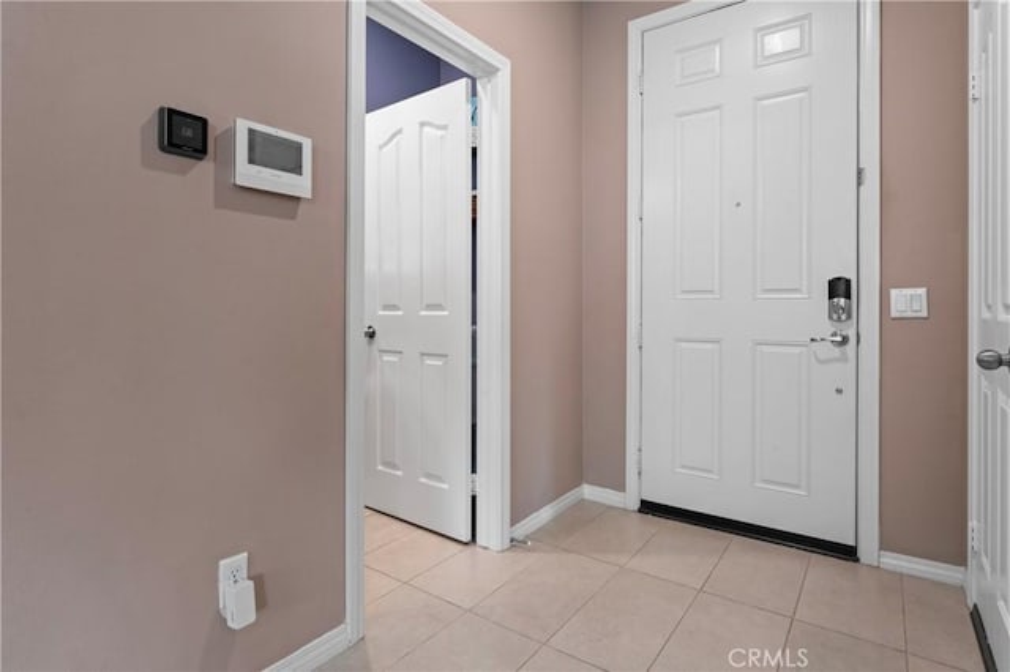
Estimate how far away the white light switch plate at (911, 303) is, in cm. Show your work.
Edges: (889, 303), (928, 303)
Physical span ≈ 14.4 cm
Span in the image = 928 - 889 = 39 px
Focal length ≈ 540 px
Distance = focal length * physical span / span in the image = 540 * 14.4 / 39 = 199.4 cm
